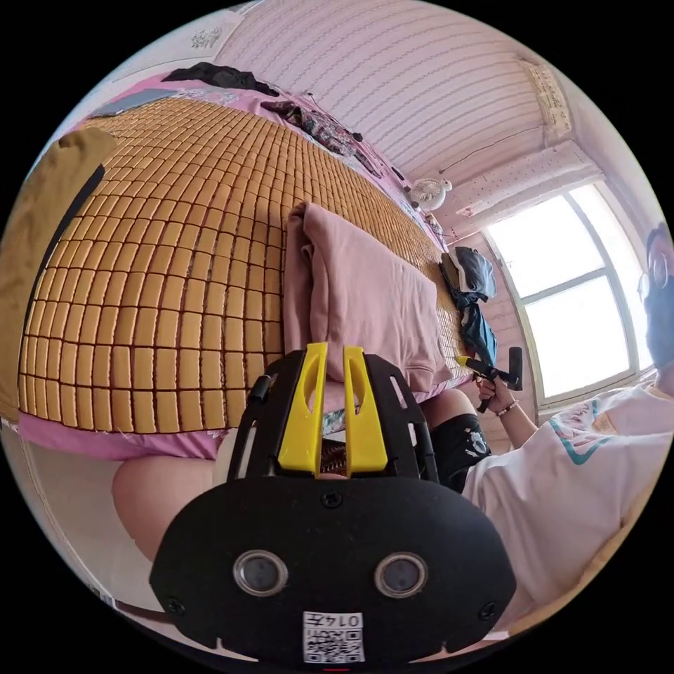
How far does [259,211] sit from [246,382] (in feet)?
0.775

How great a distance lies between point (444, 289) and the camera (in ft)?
2.557

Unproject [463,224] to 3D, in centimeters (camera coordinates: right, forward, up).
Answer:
(115.5, 140.8, 110.0)

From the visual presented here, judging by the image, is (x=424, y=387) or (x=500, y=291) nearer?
(x=424, y=387)

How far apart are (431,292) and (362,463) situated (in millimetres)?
458

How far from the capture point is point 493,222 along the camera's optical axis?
4.034 ft

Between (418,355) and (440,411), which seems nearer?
(418,355)

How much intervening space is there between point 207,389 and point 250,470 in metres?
0.130

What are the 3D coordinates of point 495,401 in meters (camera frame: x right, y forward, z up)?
(0.417, 0.414, -0.152)

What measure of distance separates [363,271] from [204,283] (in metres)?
0.204

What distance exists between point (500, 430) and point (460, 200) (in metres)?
2.174

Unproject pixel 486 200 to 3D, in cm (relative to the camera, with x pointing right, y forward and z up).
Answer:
(140.3, 124.3, 135.3)

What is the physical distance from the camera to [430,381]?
35.1 cm

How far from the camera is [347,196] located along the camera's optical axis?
0.439m

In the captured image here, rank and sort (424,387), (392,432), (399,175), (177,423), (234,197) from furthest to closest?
1. (399,175)
2. (424,387)
3. (234,197)
4. (177,423)
5. (392,432)

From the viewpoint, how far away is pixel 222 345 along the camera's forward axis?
0.171m

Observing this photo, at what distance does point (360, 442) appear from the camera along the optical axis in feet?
0.220

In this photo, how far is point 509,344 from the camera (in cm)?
126.4

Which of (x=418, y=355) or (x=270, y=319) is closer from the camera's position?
(x=270, y=319)

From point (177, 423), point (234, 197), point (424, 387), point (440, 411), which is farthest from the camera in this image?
point (440, 411)

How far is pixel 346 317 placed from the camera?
237mm

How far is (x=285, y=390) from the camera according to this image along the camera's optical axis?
0.086 metres

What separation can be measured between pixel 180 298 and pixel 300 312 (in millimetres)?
129
